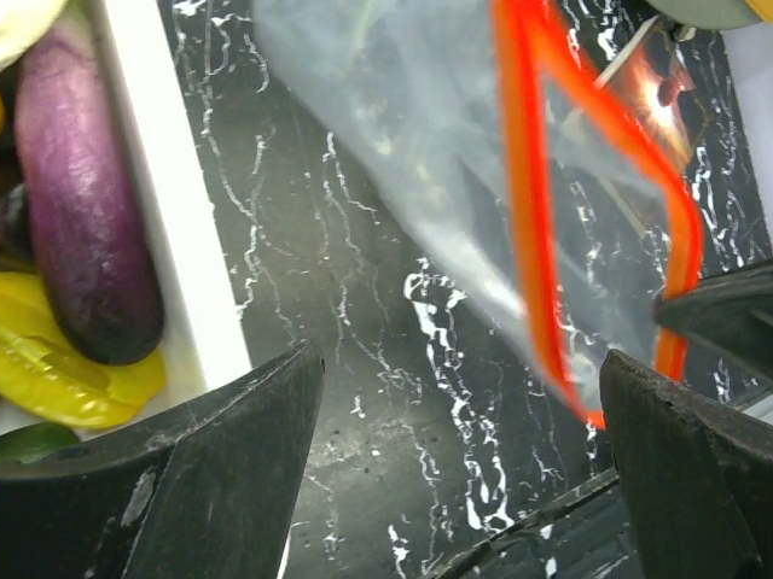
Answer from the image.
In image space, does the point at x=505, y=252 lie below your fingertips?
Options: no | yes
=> no
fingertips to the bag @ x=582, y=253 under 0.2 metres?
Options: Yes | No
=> No
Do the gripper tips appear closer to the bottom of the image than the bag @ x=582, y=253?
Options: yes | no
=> yes
